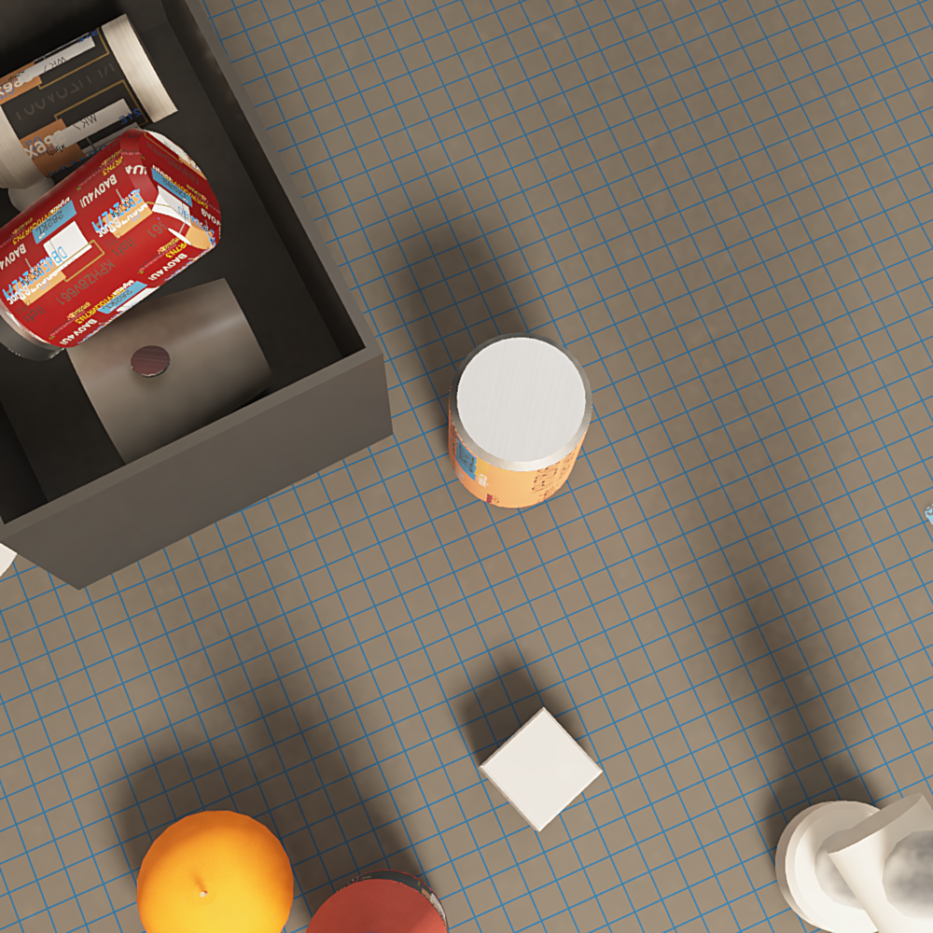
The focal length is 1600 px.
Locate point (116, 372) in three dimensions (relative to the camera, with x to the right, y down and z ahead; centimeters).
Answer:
(-18.4, -4.9, 83.9)

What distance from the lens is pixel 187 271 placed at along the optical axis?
94.4cm

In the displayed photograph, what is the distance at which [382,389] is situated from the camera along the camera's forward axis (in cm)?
82.4

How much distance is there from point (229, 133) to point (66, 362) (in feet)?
0.542

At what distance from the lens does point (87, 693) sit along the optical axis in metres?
0.895

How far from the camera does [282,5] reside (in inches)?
38.76

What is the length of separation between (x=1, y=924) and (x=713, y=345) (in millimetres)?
517

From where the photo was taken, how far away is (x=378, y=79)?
3.199 ft

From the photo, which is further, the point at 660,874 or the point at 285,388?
the point at 660,874

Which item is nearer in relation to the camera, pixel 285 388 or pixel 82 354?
pixel 285 388

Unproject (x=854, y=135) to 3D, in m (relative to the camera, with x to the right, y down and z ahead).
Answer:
(0.236, -0.201, 0.973)

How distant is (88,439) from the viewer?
0.922 m

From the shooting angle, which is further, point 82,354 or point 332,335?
point 332,335

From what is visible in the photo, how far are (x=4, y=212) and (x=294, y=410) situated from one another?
285 millimetres

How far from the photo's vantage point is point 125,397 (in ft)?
2.755

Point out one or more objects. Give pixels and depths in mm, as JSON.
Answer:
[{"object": "jar", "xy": [102, 243], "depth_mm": 771}, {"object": "cup", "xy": [192, 377], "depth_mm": 851}]

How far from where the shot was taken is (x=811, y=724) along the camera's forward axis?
89.8 centimetres

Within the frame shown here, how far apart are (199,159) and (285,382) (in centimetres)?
14.9
